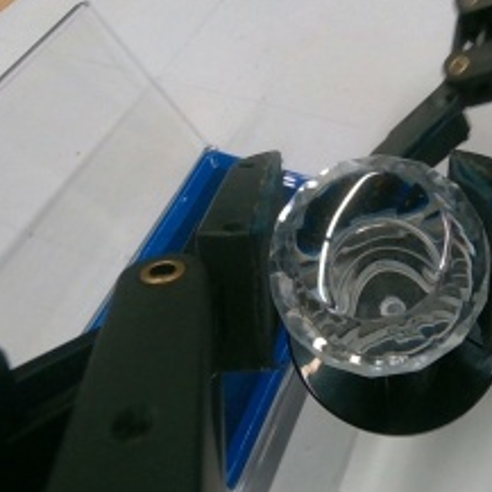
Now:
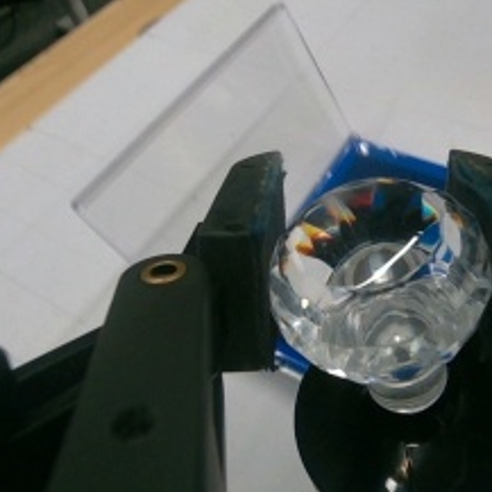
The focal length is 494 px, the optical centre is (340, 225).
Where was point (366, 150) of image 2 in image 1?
[220, 164]
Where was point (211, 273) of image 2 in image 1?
on the gripper
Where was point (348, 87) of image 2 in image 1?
[214, 85]
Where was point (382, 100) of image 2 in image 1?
[251, 99]
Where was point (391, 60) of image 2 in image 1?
[262, 50]
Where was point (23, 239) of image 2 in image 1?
out of view
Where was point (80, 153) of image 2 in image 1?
out of view
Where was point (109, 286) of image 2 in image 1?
out of view
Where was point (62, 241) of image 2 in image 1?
out of view
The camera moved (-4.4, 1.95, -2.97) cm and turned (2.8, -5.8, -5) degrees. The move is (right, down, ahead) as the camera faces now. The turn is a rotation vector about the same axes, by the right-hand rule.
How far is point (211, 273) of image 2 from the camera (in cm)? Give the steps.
In image 1: it moves with the camera, so can't triangulate
Depth by eye ≈ 8.1 cm
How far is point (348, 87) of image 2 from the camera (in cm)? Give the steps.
In image 1: (214, 85)
Lens distortion: small
Corrected for the turn = (214, 85) rotated by (-2.8, 5.8, 5) degrees = (278, 105)
Shift in x = 278 - 348 = -70 px
Pixels from centre = 278 - 340 = -62 px
Depth = (focal length · move right - pixels from centre · move ahead) / shift = (494 · (-4.4) - (-62) · (-2.97)) / (-70) = (-2173.6 - 184.14) / (-70) = -2357.74 / (-70) = 33.7 cm
